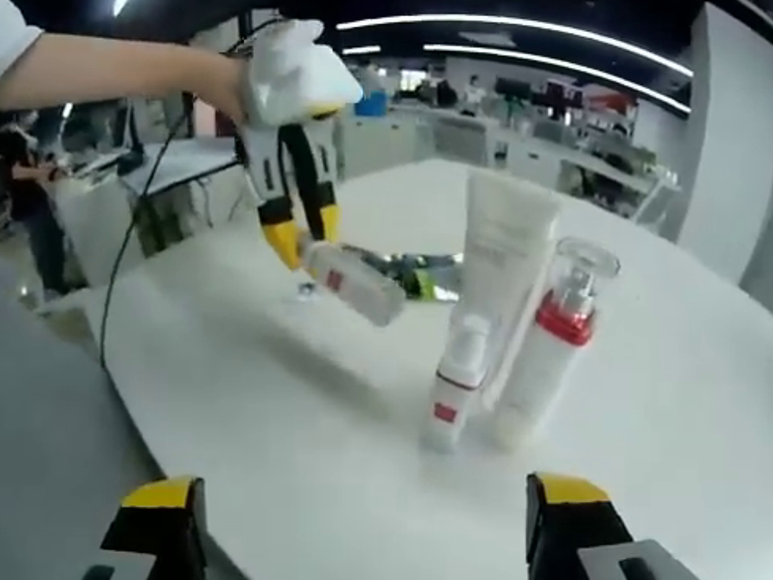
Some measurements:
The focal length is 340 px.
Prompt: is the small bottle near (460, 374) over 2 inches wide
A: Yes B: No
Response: B: No

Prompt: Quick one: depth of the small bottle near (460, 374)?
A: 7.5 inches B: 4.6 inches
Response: A: 7.5 inches

